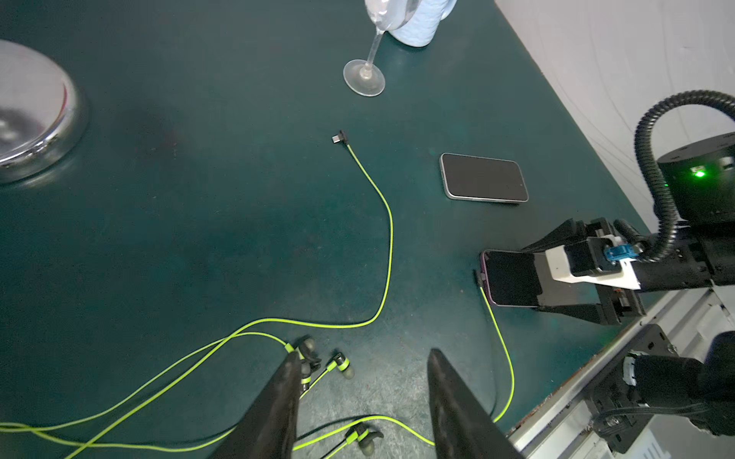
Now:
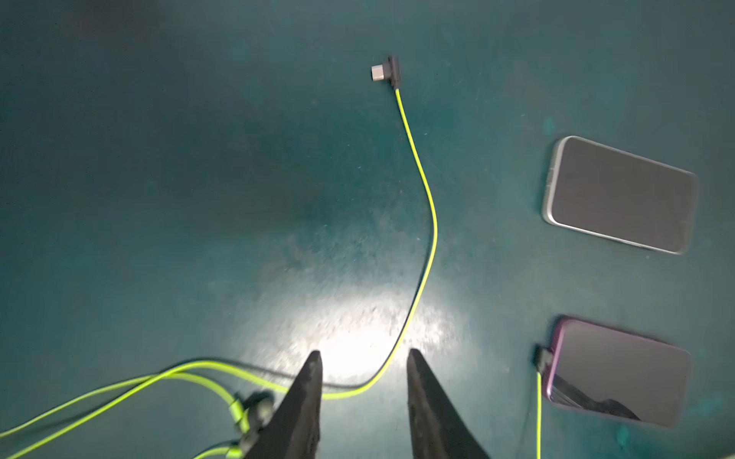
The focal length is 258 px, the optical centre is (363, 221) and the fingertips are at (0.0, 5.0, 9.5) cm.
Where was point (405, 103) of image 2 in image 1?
[354, 151]
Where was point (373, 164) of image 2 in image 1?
[344, 183]
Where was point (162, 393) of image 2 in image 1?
[235, 347]
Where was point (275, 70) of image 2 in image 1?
[281, 145]
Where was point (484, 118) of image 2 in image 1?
[398, 152]
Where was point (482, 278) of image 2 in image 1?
[425, 236]
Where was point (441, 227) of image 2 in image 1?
[392, 210]
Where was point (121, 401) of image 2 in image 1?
[206, 358]
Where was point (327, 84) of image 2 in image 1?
[310, 147]
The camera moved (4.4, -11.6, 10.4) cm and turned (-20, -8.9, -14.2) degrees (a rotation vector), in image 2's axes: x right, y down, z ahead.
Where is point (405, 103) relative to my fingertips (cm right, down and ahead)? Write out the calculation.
In image 1: (354, 151)
Lens distortion: small
Without the rotation = (354, 151) rotated by (20, 8.9, 14.2) degrees = (430, 44)
Parallax in y = 44 - 103 = -59 px
Pixels from centre = 44 - 221 = -177 px
Depth = (focal length * move down - pixels from centre * move ahead) / parallax = (258 * (-11.6) - (-177) * 10.4) / (-59) = (-2992.8 - (-1840.8)) / (-59) = -1152 / (-59) = 19.5 cm
Right of the camera: about 3.2 cm
Down from the camera: about -8.4 cm
Offset = (right, down, depth) - fingertips = (3.2, -8.4, 19.5) - (0.0, 5.0, 9.5) = (3.2, -13.4, 10.0) cm
If I closed now, would that point be between the fingertips? no
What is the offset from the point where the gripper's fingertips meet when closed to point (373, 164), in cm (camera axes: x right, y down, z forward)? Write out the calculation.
In image 1: (344, 183)
Lens distortion: small
Without the rotation = (344, 183) rotated by (20, 8.9, 14.2) degrees = (408, 83)
Parallax in y = 83 - 164 = -81 px
Pixels from centre = 83 - 221 = -138 px
Depth = (focal length * move down - pixels from centre * move ahead) / parallax = (258 * (-11.6) - (-138) * 10.4) / (-81) = (-2992.8 - (-1435.2)) / (-81) = -1557.6 / (-81) = 19.2 cm
Right of the camera: about 0.7 cm
Down from the camera: about -4.0 cm
Offset = (right, down, depth) - fingertips = (0.7, -4.0, 19.2) - (0.0, 5.0, 9.5) = (0.7, -9.0, 9.7) cm
If I closed now, would that point be between the fingertips? no
